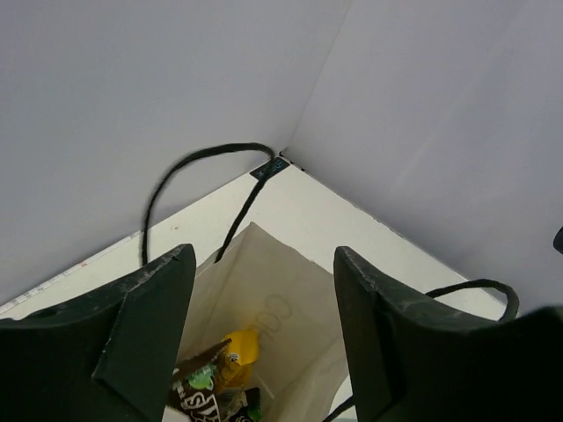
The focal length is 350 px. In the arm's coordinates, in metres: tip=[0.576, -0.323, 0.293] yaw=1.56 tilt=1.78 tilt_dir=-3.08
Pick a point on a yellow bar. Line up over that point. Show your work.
Yellow bar: pixel (238, 351)
Spot straight below the gripper: (194, 412)
Error right in the picture ≈ 0.022 m
Error up in the picture ≈ 0.034 m
Picture right, in the arm's axes = (cos(yaw), sin(yaw)) = (cos(1.56), sin(1.56)) = (0.011, 1.000)
Picture up, in the arm's axes = (-sin(yaw), cos(yaw)) = (-1.000, 0.011)
Move = error right · picture right + error up · picture up = 0.022 · (0.011, 1.000) + 0.034 · (-1.000, 0.011) = (-0.034, 0.022) m
New position = tip + move = (0.576, -0.323) + (-0.034, 0.022) = (0.542, -0.301) m
Length of the move = √((-0.034)² + 0.022²) = 0.040 m
Lined up before the move (within 0.02 m)? 0.040 ≥ 0.02, so no
